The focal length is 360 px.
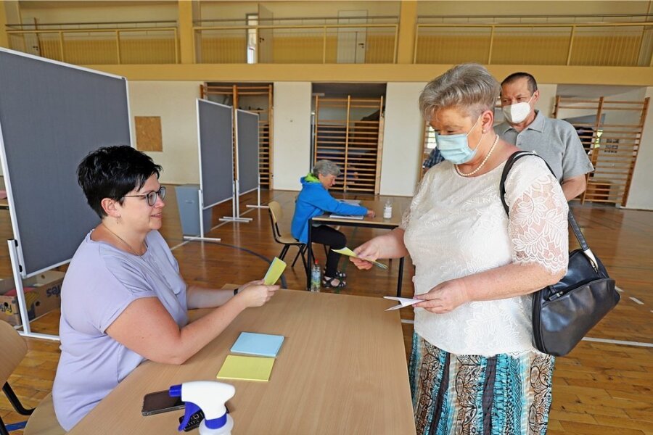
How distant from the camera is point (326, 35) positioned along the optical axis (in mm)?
9586

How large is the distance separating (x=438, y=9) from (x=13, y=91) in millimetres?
10027

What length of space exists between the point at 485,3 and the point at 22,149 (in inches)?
425

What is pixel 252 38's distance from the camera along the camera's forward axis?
10.1m

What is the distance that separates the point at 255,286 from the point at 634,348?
3.14 metres

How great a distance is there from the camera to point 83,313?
97 cm

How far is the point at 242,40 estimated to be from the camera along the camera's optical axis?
1021 cm

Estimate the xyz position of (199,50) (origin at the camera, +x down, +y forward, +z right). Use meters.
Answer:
(-4.57, 9.76, -3.48)

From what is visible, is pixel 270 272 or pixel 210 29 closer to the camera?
pixel 270 272

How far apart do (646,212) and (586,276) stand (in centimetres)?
976

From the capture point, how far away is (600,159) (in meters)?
8.95

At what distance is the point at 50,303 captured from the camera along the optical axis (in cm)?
301

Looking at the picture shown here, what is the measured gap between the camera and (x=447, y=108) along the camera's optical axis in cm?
102

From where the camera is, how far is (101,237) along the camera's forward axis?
1095 mm

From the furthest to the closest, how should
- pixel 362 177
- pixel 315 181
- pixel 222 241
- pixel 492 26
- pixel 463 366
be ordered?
pixel 362 177
pixel 492 26
pixel 222 241
pixel 315 181
pixel 463 366

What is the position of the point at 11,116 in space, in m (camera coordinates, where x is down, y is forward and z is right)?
(-0.63, 2.24, -1.97)

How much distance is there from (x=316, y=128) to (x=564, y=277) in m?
9.19

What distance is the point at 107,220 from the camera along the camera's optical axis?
1143mm

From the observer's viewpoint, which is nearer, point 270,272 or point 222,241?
point 270,272

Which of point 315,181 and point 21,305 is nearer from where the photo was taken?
point 21,305

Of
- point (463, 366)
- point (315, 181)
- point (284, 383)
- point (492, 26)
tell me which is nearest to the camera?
point (284, 383)

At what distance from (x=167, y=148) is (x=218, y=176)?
5645 mm

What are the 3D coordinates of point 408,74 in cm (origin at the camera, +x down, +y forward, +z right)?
(-346, 863, 199)
